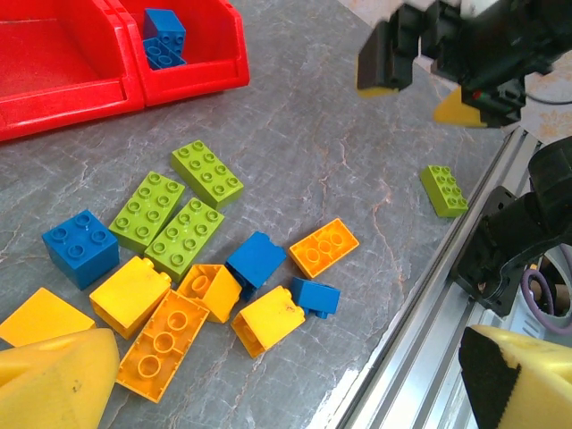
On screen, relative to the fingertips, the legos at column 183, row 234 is higher.
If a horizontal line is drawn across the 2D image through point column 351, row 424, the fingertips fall above it.
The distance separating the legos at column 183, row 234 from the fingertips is 19.4 centimeters.
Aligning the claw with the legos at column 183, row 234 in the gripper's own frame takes 7.9 centimeters left and 5.9 centimeters down.
